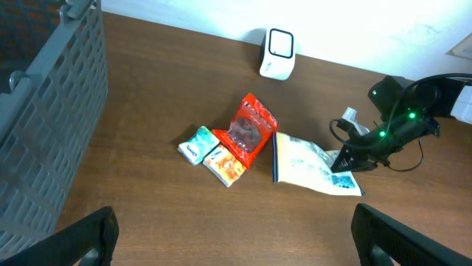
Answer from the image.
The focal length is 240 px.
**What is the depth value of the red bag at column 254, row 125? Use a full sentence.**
The distance from the camera to the red bag at column 254, row 125 is 546 millimetres.

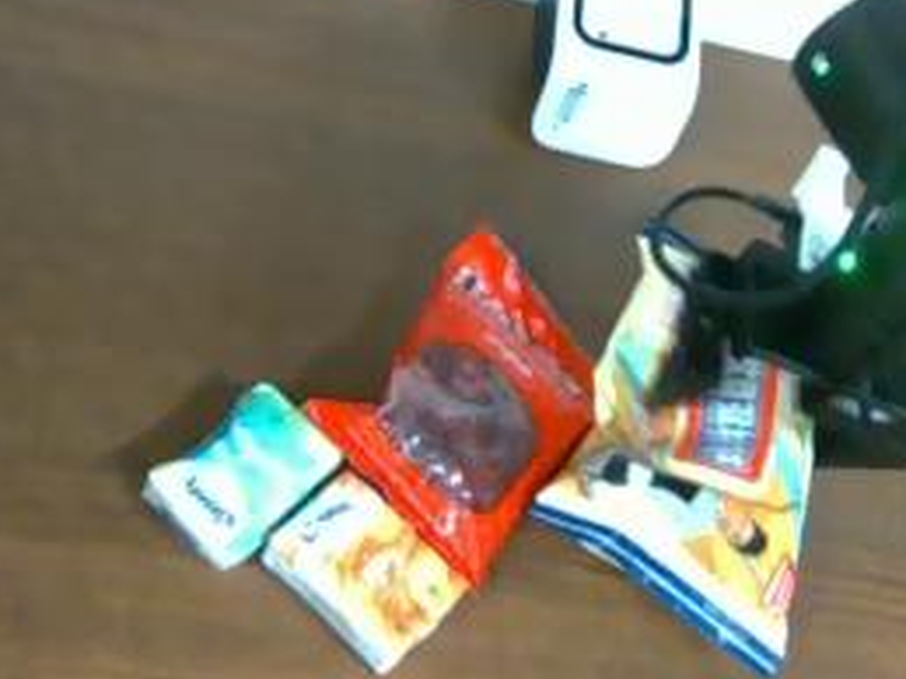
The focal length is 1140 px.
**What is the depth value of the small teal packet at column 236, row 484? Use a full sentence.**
The distance from the camera to the small teal packet at column 236, row 484 is 487 millimetres.

